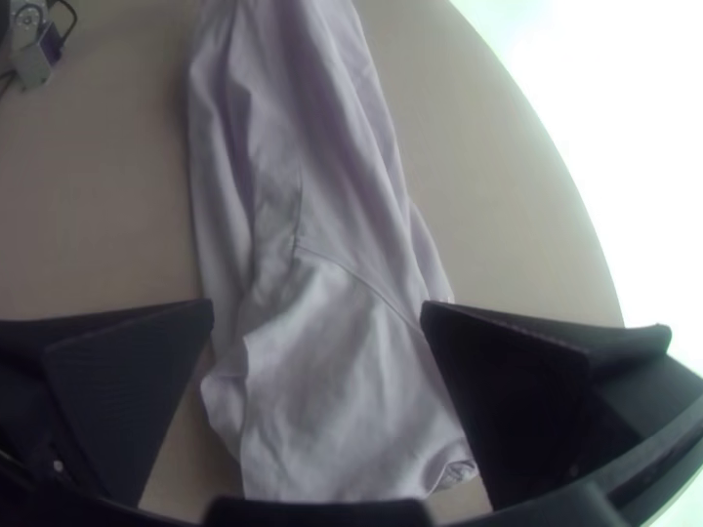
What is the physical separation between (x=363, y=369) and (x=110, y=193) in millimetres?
255

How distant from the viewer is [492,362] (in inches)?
2.96

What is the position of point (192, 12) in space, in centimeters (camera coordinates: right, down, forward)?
(-21.3, -34.1, 32.5)

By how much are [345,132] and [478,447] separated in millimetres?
213

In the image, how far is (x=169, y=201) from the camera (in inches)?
9.73

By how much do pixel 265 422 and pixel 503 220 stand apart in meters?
0.273

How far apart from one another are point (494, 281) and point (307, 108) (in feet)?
0.717

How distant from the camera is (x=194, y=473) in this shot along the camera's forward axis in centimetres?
19.2

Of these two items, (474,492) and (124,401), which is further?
(474,492)

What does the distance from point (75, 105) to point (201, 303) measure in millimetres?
359

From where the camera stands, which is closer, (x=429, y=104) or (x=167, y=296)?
(x=167, y=296)

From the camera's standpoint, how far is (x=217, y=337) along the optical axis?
22.6 centimetres

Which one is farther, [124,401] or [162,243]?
[162,243]

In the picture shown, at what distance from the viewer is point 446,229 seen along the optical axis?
0.953 ft

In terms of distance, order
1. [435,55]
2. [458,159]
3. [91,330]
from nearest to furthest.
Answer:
[91,330] < [458,159] < [435,55]

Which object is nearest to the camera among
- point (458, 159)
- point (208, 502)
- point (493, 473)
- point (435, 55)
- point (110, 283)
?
point (493, 473)

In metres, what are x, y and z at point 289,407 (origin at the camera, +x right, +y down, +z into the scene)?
(-0.035, 0.087, 0.186)

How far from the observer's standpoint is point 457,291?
275mm

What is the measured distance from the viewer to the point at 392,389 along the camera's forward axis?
7.61 inches

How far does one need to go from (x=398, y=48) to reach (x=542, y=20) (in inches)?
12.41

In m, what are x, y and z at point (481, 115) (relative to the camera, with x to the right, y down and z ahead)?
(0.159, -0.170, 0.350)

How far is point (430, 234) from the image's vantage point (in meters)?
0.285

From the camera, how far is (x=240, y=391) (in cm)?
19.4
